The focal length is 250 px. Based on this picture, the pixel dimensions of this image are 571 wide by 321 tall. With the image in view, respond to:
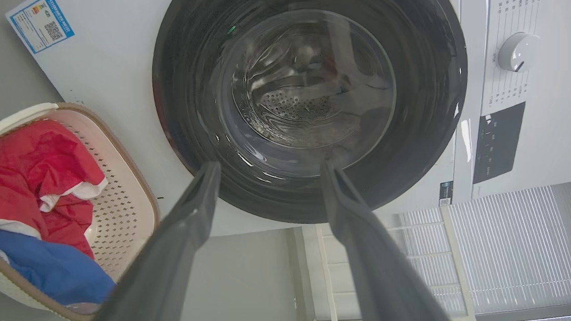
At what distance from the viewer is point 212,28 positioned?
35.9 centimetres

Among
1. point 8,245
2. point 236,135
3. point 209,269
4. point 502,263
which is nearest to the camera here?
point 8,245

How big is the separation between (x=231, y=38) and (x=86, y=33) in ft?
0.829

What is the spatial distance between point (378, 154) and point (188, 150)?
350mm

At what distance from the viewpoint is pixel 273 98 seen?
19.19 inches

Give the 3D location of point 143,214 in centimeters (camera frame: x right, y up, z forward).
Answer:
(-29.0, -11.1, 51.3)

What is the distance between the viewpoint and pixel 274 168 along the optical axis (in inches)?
21.35

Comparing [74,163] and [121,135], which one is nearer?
[74,163]

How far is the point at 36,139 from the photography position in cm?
35.2

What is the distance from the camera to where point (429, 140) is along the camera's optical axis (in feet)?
1.364

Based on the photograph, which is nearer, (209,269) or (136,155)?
(136,155)

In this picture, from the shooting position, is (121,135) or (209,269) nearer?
(121,135)

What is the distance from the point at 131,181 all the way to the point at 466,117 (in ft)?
2.071

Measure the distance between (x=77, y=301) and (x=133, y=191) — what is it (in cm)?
20.5

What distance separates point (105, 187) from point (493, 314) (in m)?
2.049

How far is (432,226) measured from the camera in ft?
5.376

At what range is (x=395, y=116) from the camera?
1.398 feet

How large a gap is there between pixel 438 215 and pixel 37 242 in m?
1.858

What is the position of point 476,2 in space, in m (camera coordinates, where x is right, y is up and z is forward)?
(0.267, 0.221, 0.336)

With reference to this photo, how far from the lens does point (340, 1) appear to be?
1.119ft

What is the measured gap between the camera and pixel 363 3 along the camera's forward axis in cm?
33.5

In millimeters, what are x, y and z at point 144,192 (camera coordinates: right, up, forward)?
(-283, -64, 504)

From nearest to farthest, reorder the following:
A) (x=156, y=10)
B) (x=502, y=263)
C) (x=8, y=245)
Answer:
(x=8, y=245), (x=156, y=10), (x=502, y=263)
